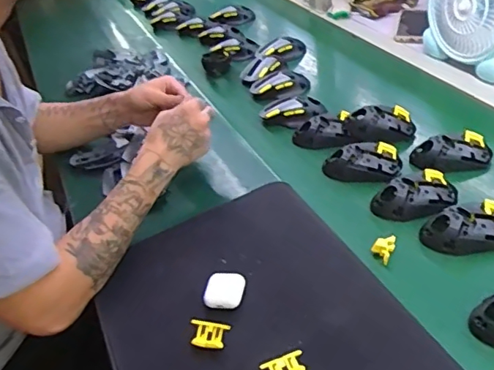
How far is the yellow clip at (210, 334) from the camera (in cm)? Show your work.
Opposite edges: (193, 326), (230, 326)
True size ≈ 4.1 cm
Size in pixels = 230 − 193 = 37 px
Focal length ≈ 520 px
Depth = focal length × true size ÷ size in pixels = 520 × 4.1 ÷ 37 = 57.6 cm
